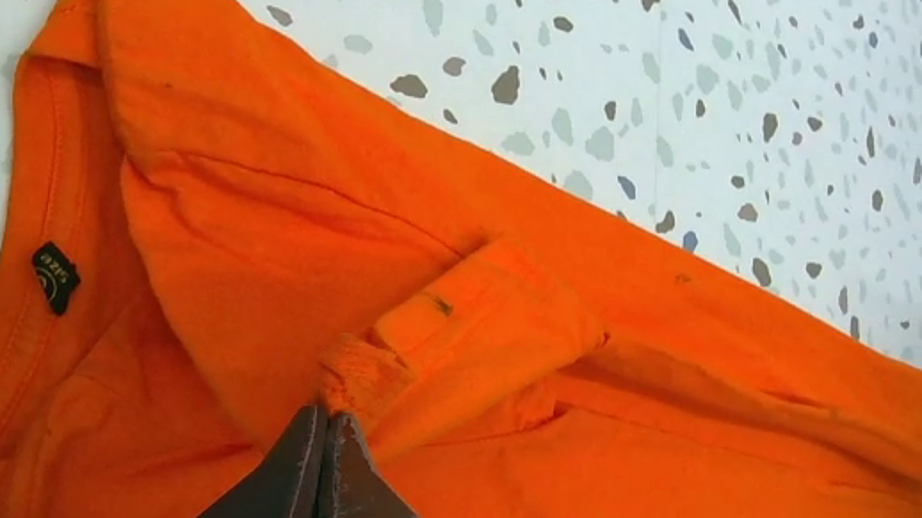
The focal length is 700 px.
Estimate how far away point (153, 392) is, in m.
0.228
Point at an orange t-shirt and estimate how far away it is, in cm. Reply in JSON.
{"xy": [590, 403], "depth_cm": 33.1}
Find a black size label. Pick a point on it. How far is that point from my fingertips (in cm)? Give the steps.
Where the fingertips would meet: at (327, 425), depth ≈ 14.8 cm
Black size label: at (59, 278), depth ≈ 21.5 cm
Ahead = object depth − fingertip depth = 21.5 − 14.8 = 6.7 cm
Right of the fingertips ≈ -8.7 cm
Down from the fingertips ≈ -3.4 cm
Total distance = √(ahead² + right² + down²) = √(6.7² + (-8.7)² + (-3.4)²) = 11.5 cm
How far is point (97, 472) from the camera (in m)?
0.213
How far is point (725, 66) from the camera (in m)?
0.435
